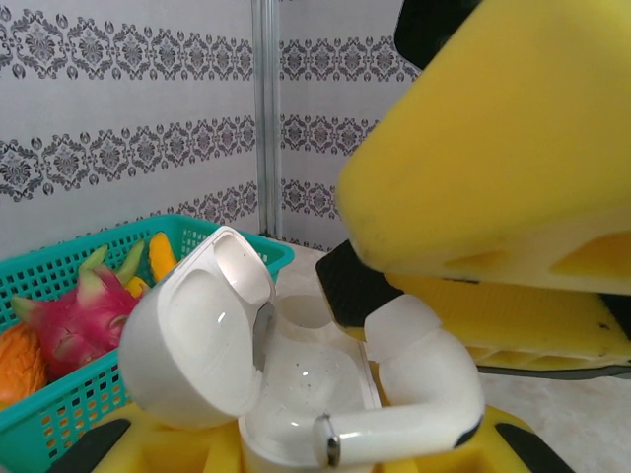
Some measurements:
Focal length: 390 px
estimated depth of the teal lattice basket at (x=59, y=403)	0.276 m
true distance the spiky dragon fruit at (x=75, y=320) to the empty well at (x=306, y=379)	0.370 m
farther item, the spiky dragon fruit at (x=75, y=320) vs the empty well at (x=306, y=379)	The spiky dragon fruit
point (x=114, y=300) distance to camera	0.383 m
point (x=576, y=431) distance to camera	0.359 m
distance camera to point (x=210, y=183)	0.713 m
point (x=325, y=308) distance from lens	0.099 m
